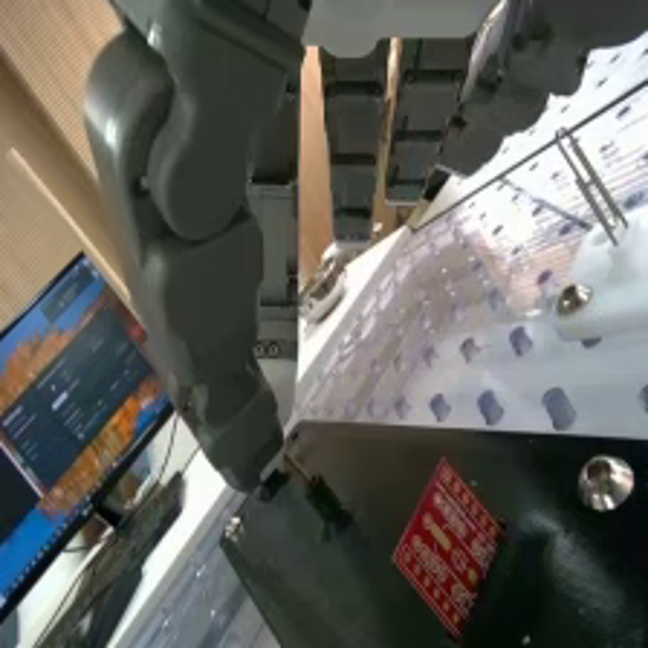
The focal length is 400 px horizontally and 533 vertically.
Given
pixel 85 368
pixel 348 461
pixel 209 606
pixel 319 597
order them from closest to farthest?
pixel 319 597, pixel 348 461, pixel 209 606, pixel 85 368

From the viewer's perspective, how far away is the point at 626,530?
2.78 inches

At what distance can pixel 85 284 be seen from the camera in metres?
0.845

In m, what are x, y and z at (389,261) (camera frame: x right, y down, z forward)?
(0.110, -0.082, 0.716)

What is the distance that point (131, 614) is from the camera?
1.620ft

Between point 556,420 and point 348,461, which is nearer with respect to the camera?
point 556,420

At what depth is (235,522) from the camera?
0.216m

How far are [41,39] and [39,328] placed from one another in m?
1.999

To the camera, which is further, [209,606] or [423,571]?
[209,606]

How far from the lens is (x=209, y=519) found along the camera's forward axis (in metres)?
0.532

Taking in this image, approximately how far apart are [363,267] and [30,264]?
2324 mm

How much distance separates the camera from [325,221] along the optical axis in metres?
3.095

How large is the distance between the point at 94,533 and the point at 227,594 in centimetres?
105.9

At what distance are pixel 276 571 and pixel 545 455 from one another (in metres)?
0.104

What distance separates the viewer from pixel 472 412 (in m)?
0.139

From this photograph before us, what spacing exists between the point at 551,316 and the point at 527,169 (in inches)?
5.55

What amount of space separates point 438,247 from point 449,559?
0.754 feet

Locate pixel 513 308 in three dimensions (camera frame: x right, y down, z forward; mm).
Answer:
(76, -4, 161)

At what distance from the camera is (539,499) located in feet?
0.286

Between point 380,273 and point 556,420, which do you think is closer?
point 556,420

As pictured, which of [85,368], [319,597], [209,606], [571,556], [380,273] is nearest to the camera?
[571,556]

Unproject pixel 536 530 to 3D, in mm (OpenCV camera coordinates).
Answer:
(44, 33, 83)

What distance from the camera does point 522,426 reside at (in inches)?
4.61
